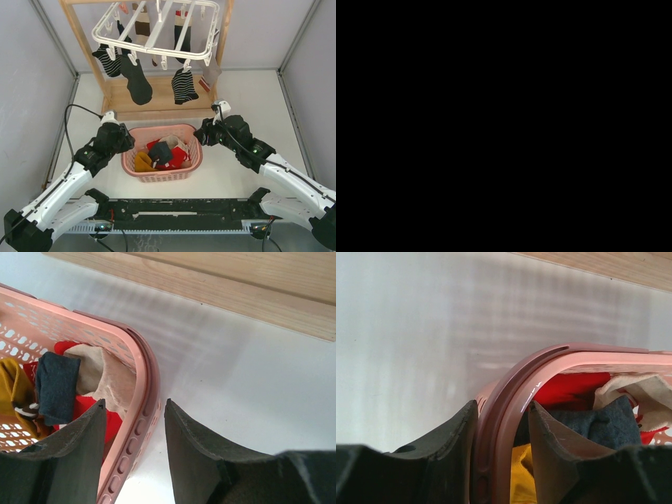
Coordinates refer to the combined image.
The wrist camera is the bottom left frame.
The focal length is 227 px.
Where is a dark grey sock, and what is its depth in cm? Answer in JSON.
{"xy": [56, 383], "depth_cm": 27.7}
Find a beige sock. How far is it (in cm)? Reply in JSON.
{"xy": [105, 375], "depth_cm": 25.7}
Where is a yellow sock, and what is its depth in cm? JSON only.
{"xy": [10, 388], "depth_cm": 31.9}
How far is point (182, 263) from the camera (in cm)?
38.4
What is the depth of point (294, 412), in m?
0.284
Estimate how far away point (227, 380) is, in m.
0.319
